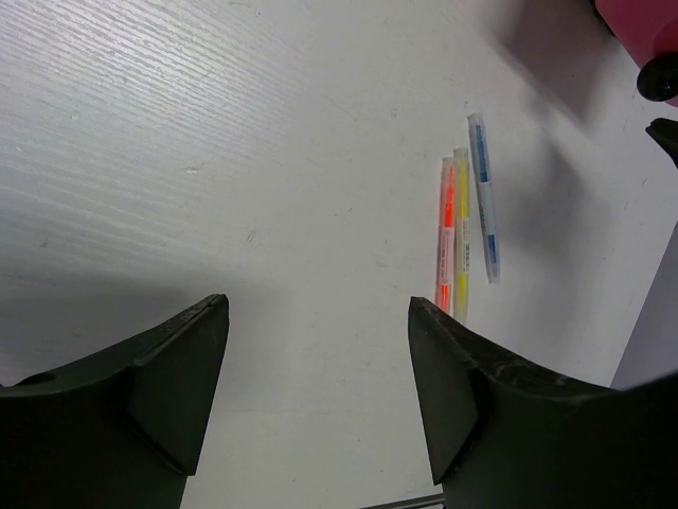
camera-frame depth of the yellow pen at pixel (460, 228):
332 mm
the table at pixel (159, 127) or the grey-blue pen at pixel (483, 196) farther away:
the grey-blue pen
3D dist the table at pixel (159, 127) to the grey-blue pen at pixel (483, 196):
251 mm
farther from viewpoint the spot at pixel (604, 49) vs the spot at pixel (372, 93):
the spot at pixel (604, 49)
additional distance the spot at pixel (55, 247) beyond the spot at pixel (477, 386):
108 mm
